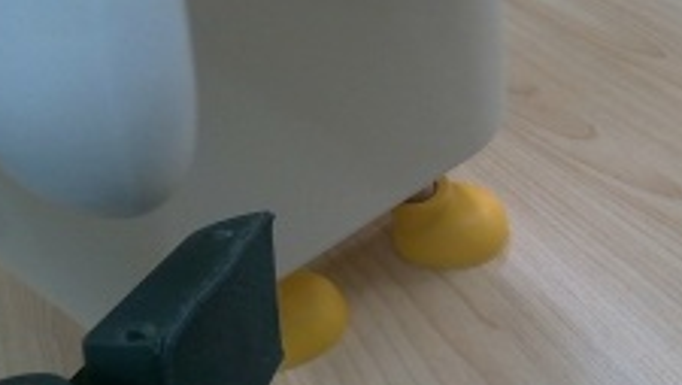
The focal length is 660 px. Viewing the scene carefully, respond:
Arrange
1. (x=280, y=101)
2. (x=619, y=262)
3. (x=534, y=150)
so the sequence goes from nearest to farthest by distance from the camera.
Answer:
(x=280, y=101), (x=619, y=262), (x=534, y=150)

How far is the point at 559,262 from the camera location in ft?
0.796

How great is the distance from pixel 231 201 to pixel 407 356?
0.101m

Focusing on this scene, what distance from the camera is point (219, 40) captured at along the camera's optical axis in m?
0.145

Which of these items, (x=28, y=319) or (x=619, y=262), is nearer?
(x=619, y=262)

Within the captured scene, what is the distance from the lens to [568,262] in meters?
0.242

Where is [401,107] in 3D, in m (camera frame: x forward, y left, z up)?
(0.171, -0.016, 0.022)

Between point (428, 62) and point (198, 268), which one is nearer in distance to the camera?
point (198, 268)

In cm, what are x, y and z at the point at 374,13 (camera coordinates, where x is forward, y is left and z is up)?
(15.4, -0.8, 4.1)

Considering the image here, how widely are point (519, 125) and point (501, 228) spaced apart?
67 millimetres

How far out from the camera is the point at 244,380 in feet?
0.287

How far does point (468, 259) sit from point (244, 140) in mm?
121

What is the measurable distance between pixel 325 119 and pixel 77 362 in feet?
0.560

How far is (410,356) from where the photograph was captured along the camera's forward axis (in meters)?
0.234

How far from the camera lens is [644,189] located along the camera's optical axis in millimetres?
253

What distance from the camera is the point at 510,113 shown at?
305 mm

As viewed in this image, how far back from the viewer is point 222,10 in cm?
14.2

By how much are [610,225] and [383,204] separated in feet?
0.363

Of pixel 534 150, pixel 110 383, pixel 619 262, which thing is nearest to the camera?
pixel 110 383

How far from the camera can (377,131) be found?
172mm

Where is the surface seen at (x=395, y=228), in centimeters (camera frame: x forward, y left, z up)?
(26.0, -2.2, -1.4)
